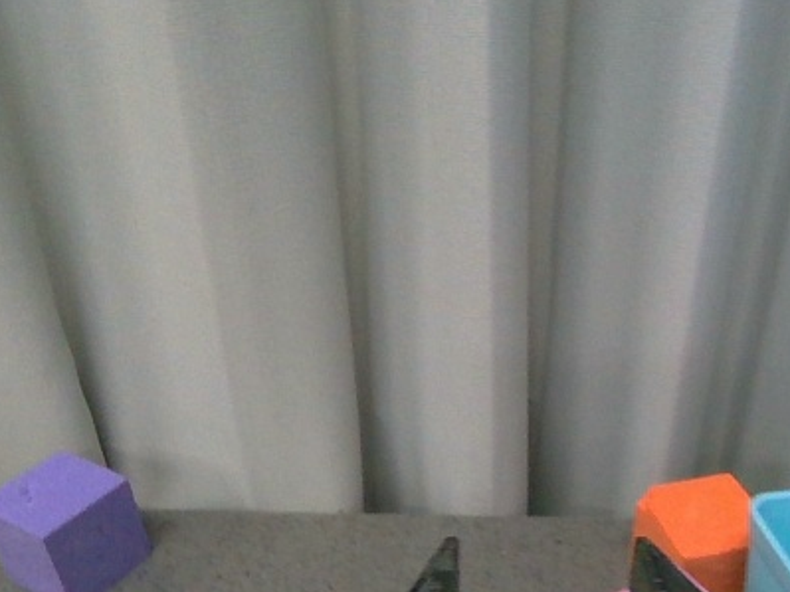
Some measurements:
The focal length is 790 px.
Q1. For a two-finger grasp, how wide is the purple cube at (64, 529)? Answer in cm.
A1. 8.9 cm.

